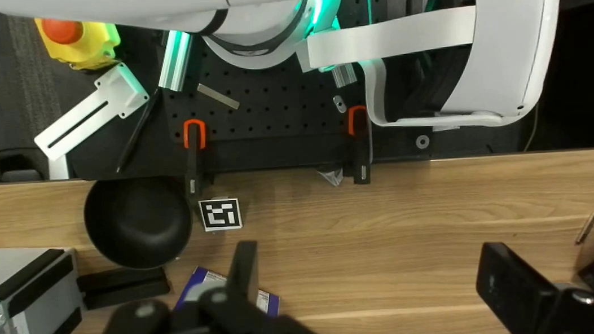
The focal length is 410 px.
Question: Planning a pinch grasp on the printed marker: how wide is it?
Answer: ~6.6 cm

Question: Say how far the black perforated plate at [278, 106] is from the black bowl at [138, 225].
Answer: ~34.2 cm

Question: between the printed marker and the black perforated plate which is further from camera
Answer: the printed marker

